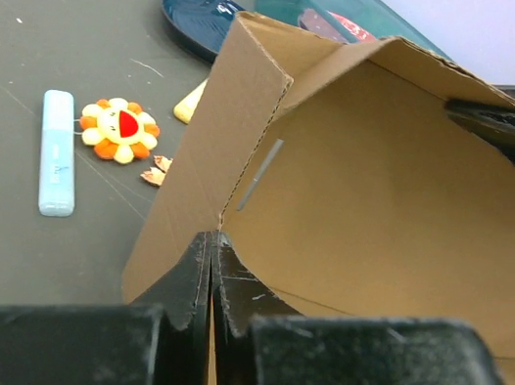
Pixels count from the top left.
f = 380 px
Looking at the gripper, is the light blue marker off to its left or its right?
left
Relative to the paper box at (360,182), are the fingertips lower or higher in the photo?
lower
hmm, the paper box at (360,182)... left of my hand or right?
right
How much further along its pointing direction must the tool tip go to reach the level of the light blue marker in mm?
122
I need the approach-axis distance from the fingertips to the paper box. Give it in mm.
81
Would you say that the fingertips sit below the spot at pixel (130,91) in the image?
yes
